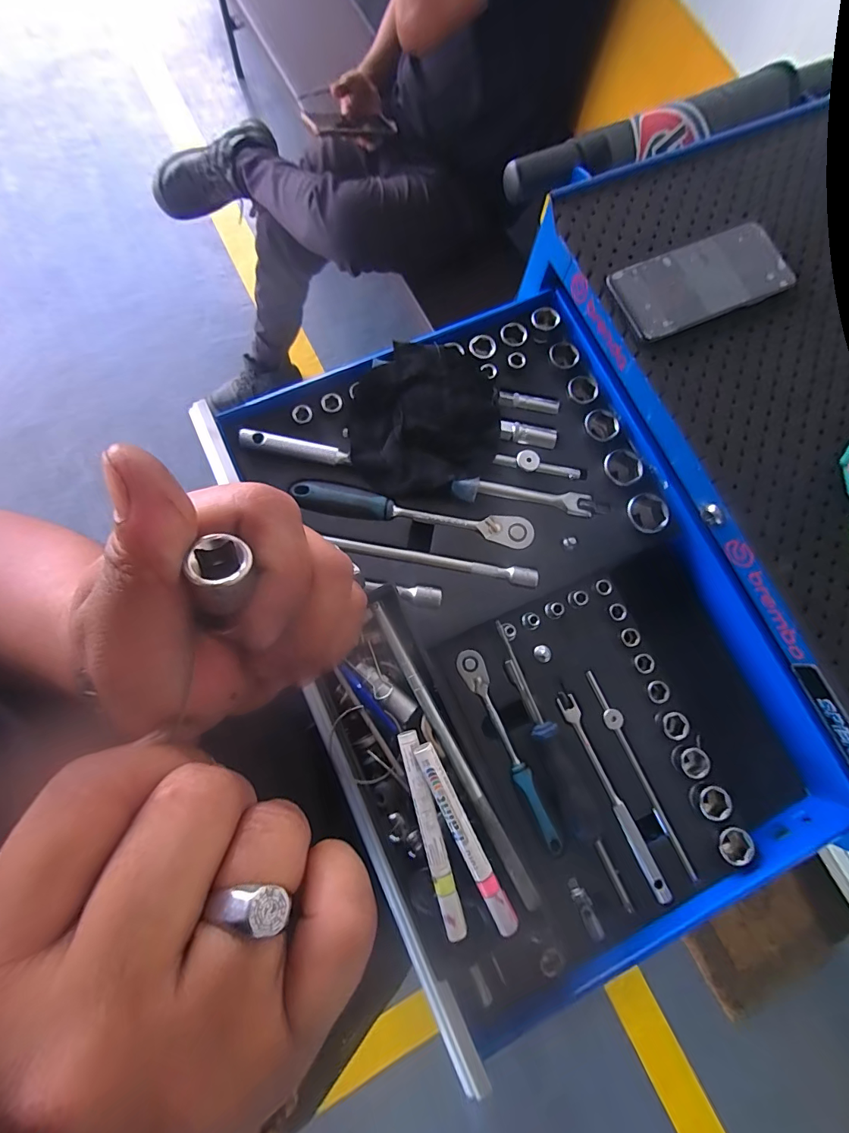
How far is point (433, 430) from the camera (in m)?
0.432
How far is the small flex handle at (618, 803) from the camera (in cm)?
39.7
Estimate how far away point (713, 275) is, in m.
0.391
